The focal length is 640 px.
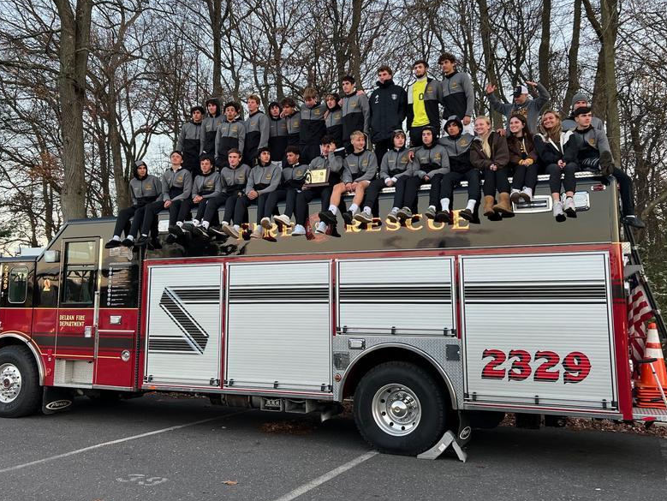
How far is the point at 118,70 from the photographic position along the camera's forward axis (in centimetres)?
1991

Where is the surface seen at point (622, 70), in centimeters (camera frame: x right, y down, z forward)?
(667, -418, 1513)

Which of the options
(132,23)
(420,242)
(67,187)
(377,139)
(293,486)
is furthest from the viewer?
(132,23)

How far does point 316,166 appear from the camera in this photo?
9012 mm

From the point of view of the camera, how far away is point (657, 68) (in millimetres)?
14114

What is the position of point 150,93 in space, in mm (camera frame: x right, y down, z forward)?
(-6515, -5569, 22184)

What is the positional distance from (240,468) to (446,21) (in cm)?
1479

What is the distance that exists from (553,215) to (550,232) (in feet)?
0.62

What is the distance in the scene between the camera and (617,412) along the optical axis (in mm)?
6447

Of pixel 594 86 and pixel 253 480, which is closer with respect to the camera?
pixel 253 480

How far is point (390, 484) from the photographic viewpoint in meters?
6.19

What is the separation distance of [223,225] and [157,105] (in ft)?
53.7

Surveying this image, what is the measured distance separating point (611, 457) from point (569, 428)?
6.07 ft

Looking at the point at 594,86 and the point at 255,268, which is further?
the point at 594,86

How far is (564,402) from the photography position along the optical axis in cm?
663

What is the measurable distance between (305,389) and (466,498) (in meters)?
2.56

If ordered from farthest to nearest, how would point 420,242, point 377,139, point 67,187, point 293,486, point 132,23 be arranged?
point 132,23 > point 67,187 > point 377,139 > point 420,242 > point 293,486

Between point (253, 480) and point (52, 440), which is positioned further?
point (52, 440)

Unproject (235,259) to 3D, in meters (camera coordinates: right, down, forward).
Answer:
(-1.30, 0.12, 8.43)

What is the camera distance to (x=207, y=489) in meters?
5.91

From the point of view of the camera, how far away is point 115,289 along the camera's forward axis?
9.12 metres

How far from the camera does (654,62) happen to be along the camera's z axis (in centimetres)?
1407

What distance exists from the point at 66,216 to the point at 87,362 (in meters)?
6.41
